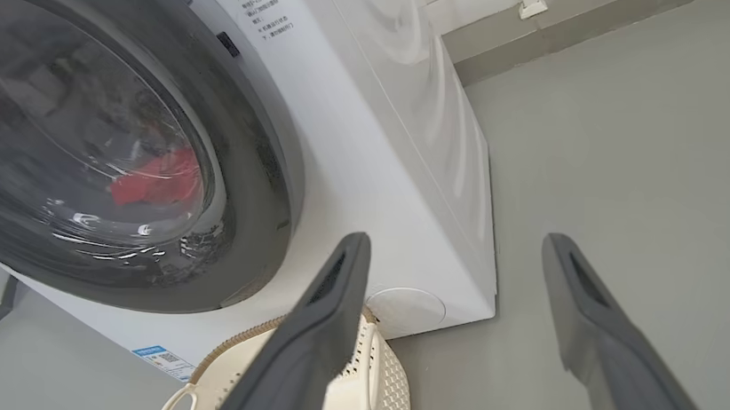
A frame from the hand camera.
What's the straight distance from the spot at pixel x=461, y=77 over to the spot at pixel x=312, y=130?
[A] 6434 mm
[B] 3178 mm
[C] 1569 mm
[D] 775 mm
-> [D]
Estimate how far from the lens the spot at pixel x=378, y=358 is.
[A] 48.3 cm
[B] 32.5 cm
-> [A]
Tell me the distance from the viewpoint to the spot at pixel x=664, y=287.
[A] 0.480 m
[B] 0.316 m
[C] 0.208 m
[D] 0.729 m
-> [A]
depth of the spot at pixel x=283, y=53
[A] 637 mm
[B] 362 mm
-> [B]
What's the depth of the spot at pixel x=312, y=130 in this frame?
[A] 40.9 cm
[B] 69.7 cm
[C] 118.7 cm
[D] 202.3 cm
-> [A]
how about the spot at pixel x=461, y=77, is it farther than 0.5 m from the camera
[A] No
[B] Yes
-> [B]
